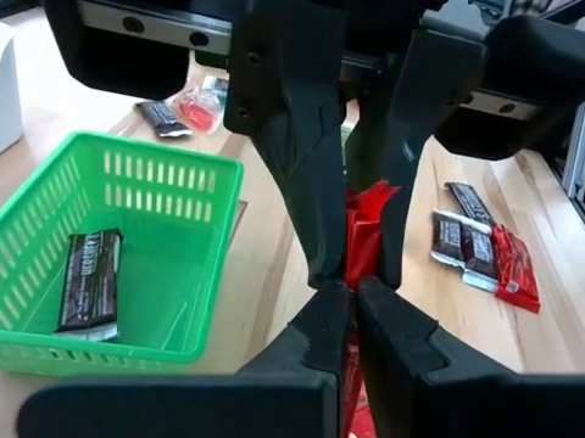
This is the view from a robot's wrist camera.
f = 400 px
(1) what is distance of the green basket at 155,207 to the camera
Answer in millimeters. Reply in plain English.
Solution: The green basket at 155,207 sits about 291 mm away.
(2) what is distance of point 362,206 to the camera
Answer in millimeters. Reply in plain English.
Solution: Point 362,206 sits about 110 mm away.
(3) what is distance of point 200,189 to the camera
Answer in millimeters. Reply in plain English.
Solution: Point 200,189 sits about 284 mm away.
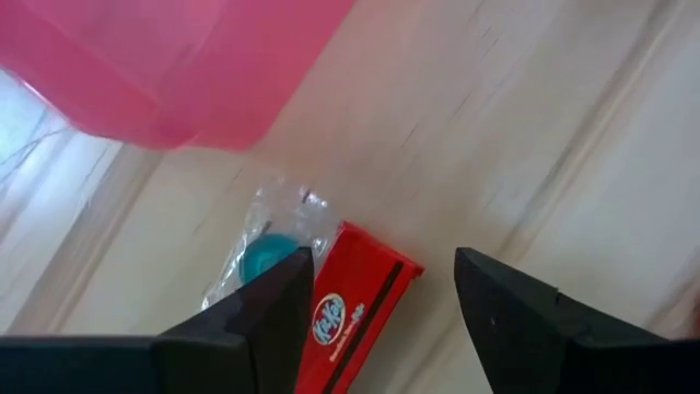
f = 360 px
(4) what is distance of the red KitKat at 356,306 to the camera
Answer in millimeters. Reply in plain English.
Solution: The red KitKat at 356,306 sits about 135 mm away.
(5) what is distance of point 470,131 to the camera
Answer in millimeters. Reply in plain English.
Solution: Point 470,131 sits about 139 mm away.
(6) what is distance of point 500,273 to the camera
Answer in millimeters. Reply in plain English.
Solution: Point 500,273 sits about 86 mm away.
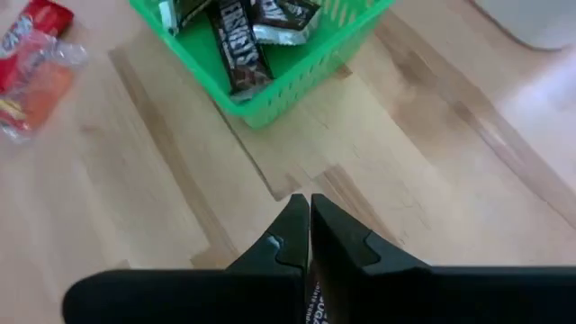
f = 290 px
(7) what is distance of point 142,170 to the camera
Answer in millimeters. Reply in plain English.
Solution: Point 142,170 sits about 179 mm away.
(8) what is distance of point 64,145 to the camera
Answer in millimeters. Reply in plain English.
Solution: Point 64,145 sits about 186 mm away.
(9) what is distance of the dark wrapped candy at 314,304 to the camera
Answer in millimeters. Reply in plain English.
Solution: The dark wrapped candy at 314,304 sits about 148 mm away.
